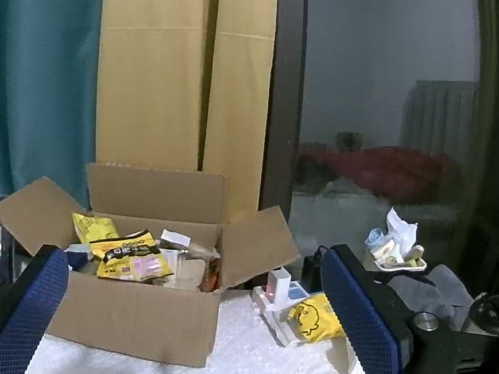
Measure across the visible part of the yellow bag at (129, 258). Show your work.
True size ≈ 9.8 cm
Edge pixels: (98, 265), (160, 252)
Apparent size = sqrt((160 - 98)^2 + (265 - 252)^2) = 63 px
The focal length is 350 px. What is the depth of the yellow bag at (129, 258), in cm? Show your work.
Depth = focal length * true size / apparent size = 350 * 9.8 / 63 = 54.4 cm
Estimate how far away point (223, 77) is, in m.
0.574
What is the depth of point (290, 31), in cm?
63.1
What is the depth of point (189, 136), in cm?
62.4
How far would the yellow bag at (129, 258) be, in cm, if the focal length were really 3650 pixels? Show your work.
Depth = focal length * true size / apparent size = 3650 * 9.8 / 63 = 567.8 cm
